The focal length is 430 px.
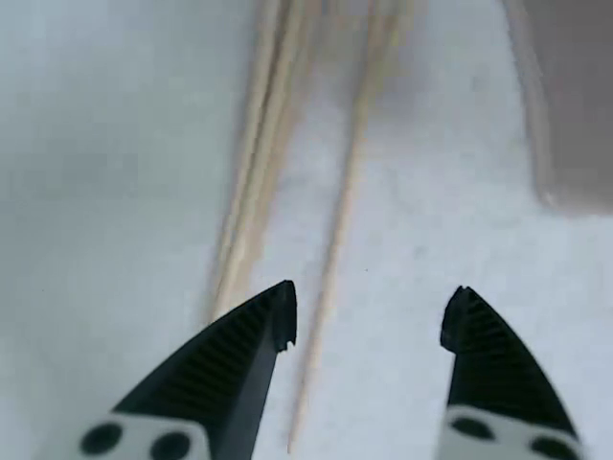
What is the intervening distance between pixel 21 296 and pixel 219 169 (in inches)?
3.73

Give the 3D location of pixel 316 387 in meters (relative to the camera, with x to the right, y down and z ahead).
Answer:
(-0.001, 0.075, 0.205)

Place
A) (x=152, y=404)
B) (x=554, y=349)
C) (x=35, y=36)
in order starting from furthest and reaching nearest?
(x=554, y=349), (x=35, y=36), (x=152, y=404)

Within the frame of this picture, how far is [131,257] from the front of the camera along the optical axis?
7.05 inches

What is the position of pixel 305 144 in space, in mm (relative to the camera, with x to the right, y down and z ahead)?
(-5, -36, 180)

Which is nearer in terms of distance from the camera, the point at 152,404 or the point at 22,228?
the point at 152,404

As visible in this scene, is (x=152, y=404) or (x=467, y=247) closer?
(x=152, y=404)

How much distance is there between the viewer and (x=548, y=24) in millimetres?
182

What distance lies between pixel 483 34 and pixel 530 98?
0.116 ft

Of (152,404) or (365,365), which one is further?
(365,365)

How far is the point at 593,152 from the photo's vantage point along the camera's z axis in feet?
0.648

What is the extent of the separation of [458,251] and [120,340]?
0.155m

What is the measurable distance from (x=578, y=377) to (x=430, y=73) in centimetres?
17.4

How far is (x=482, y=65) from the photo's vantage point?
0.605ft

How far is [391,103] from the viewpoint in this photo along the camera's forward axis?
182mm

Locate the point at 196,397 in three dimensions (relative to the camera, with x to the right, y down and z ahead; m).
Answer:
(-0.024, 0.033, 0.087)

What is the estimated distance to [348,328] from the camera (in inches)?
7.93

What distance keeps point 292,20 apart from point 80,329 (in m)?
0.153

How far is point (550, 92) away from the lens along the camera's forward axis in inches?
7.50

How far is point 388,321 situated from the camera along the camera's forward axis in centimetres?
20.4

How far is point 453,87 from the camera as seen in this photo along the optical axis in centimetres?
18.5

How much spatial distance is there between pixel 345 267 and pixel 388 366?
55 millimetres

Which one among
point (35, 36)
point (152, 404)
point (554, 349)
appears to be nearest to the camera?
point (152, 404)
